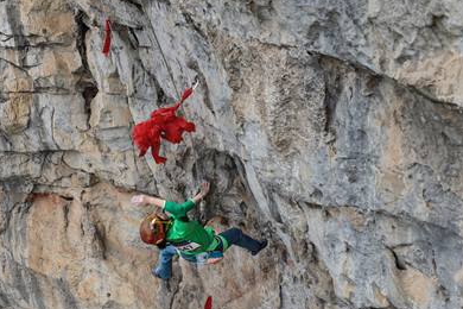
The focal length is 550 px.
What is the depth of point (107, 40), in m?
5.344
